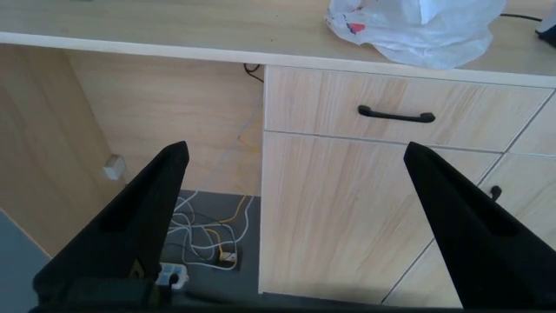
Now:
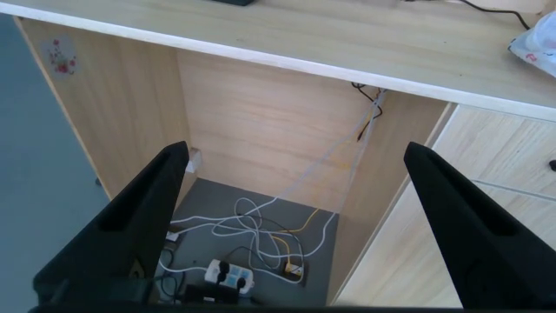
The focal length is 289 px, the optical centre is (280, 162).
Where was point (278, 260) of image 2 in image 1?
[212, 250]
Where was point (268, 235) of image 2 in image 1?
[201, 228]
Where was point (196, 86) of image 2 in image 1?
[98, 90]
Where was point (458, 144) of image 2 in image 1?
[283, 104]
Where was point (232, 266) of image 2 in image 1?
[164, 264]
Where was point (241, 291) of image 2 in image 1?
[174, 287]
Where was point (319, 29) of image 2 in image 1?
[156, 14]
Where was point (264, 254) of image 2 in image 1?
[197, 247]
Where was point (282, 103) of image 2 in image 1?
[186, 97]
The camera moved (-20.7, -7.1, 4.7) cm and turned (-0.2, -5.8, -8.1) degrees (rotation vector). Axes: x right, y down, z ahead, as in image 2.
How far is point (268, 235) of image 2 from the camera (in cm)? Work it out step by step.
Same point in image 1: (201, 228)
Lens distortion: small
With the camera's turn undone = (201, 228) rotated by (0.2, 5.8, 8.1) degrees = (223, 216)
Parallax in x = 223 - 268 = -45 px
Pixels from centre = 223 - 280 = -57 px
Depth = (focal length · move right - pixels from centre · move ahead) / parallax = (289 · (-20.7) - (-57) · 4.7) / (-45) = (-5982.3 - (-267.9)) / (-45) = -5714.4 / (-45) = 127.0 cm
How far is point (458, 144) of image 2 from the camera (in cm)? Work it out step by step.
Same point in image 1: (283, 104)
Lens distortion: small
With the camera's turn undone = (283, 104) rotated by (0.2, 5.8, 8.1) degrees = (321, 106)
Parallax in x = 321 - 458 = -137 px
Pixels from centre = 321 - 280 = 41 px
Depth = (focal length · move right - pixels from centre · move ahead) / parallax = (289 · (-20.7) - 41 · 4.7) / (-137) = (-5982.3 - 192.7) / (-137) = -6175 / (-137) = 45.1 cm
